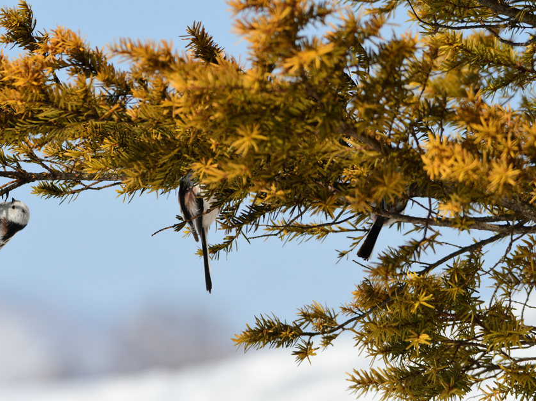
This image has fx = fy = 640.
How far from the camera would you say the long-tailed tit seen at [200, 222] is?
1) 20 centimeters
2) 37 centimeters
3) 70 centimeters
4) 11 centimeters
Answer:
3)
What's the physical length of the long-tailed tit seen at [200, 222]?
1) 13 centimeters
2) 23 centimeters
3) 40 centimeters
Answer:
1)
